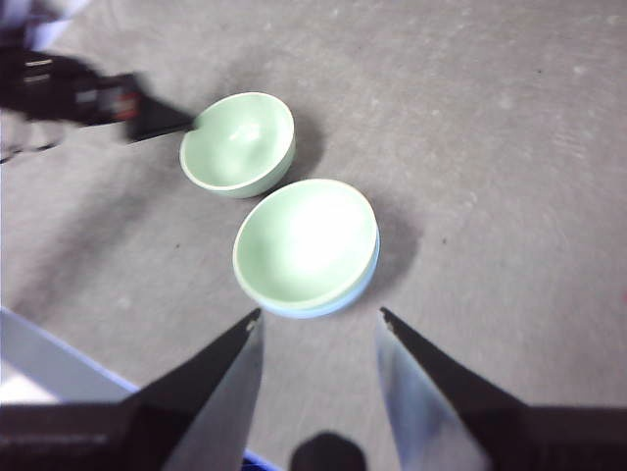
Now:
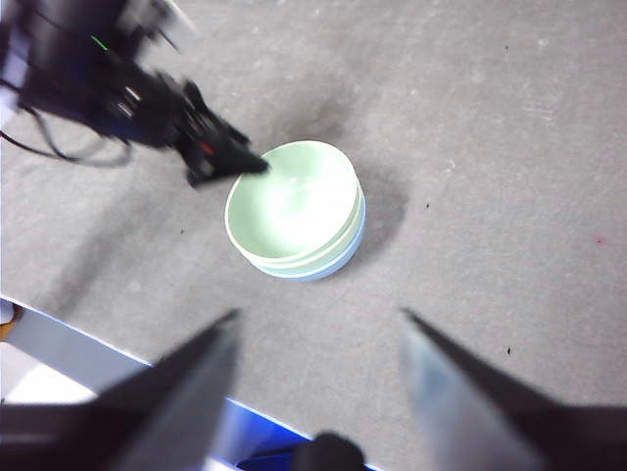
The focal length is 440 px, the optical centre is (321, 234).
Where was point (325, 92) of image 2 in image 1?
[340, 104]
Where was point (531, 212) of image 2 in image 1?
[557, 260]
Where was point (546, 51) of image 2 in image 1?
[582, 80]
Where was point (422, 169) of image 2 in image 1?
[441, 200]
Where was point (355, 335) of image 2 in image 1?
[359, 379]
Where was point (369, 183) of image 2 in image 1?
[382, 211]
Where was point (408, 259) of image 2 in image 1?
[420, 300]
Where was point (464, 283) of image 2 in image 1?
[481, 332]
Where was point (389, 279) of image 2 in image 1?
hidden
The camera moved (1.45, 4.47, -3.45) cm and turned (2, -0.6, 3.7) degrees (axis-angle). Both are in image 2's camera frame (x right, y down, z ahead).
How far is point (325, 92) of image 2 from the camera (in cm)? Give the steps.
Match in image 1: (340, 104)
Lens distortion: small
Without the rotation = (340, 104) rotated by (-2, 0.6, -3.7) degrees = (337, 119)
Disparity in y = 119 − 92 = 27 px
Pixels from centre = 119 − 234 = -115 px
Depth = (focal length × move down − pixels from centre × move ahead) ÷ disparity = (440 × 4.47 − (-115) × (-3.45)) ÷ 27 = (1966.8 − 396.75) ÷ 27 = 1570.05 ÷ 27 = 58.1 cm
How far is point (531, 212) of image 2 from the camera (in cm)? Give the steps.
Match in image 1: (557, 260)
Lens distortion: small
Without the rotation = (557, 260) rotated by (-2, 0.6, -3.7) degrees = (565, 260)
Disparity in y = 260 − 212 = 48 px
Pixels from centre = 260 − 234 = 26 px
Depth = (focal length × move down − pixels from centre × move ahead) ÷ disparity = (440 × 4.47 − 26 × (-3.45)) ÷ 48 = (1966.8 − (-89.7)) ÷ 48 = 2056.5 ÷ 48 = 42.8 cm
